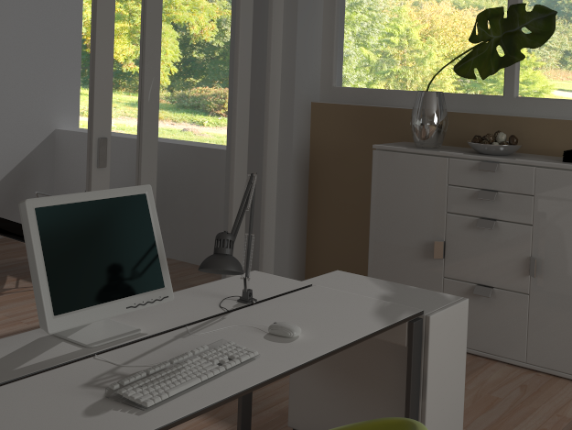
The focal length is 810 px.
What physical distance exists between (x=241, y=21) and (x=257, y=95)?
538 mm

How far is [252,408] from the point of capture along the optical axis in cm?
380

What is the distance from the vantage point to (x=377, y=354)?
3.06m

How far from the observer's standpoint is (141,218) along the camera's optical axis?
2.68 meters

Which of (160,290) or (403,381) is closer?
(160,290)

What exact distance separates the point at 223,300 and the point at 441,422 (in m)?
0.92

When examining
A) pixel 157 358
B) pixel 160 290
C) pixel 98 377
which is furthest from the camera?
pixel 160 290

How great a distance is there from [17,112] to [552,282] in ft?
15.7

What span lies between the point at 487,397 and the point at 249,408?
1.21 meters

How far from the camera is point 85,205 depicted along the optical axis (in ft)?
8.30

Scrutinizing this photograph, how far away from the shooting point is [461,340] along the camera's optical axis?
312 cm

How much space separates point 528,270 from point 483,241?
28cm

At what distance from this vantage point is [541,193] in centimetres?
412

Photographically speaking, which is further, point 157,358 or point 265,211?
point 265,211

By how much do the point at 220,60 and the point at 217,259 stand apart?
2.61 metres

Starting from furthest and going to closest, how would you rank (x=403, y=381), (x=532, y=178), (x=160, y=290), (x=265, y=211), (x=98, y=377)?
1. (x=265, y=211)
2. (x=532, y=178)
3. (x=403, y=381)
4. (x=160, y=290)
5. (x=98, y=377)

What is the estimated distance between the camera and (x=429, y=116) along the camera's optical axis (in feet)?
14.9

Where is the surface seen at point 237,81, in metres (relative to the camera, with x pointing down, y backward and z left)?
(-0.83, -4.99, 0.30)

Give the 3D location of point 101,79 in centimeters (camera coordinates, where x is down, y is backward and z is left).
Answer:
(-70, -420, 96)

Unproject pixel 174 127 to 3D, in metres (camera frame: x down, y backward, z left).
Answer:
(-0.50, -4.67, 0.64)

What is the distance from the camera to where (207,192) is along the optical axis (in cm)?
496

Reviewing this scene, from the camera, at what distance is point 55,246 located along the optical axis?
2.43 meters

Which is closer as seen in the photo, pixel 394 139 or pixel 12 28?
pixel 394 139
